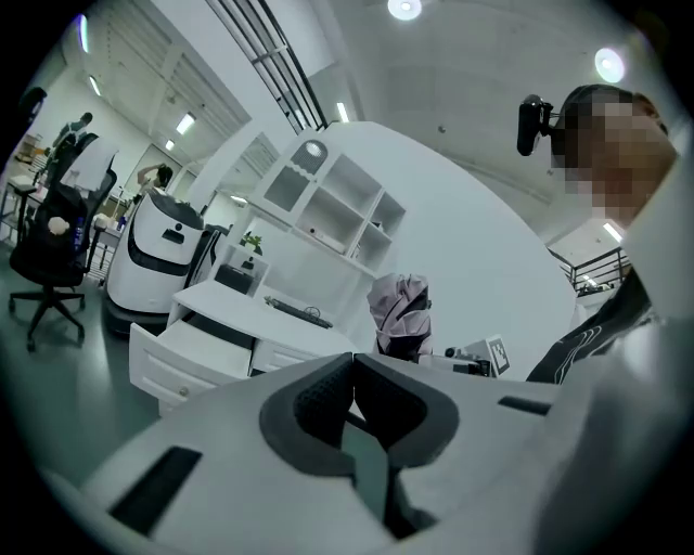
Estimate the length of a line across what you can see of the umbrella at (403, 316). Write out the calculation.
Real size ≈ 7.2 cm
Edge pixels: (374, 318), (429, 316)
Size in the image = √((429 - 374)² + (318 - 316)²) = 55 px
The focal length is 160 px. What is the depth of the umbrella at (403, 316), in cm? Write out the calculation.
Depth = focal length × real size / size in the image = 160 × 7.2 / 55 = 20.9 cm
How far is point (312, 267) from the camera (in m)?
1.630
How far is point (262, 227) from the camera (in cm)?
196.7
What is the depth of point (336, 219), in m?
1.251
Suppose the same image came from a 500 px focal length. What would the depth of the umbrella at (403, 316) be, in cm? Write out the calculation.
Depth = focal length × real size / size in the image = 500 × 7.2 / 55 = 65.5 cm
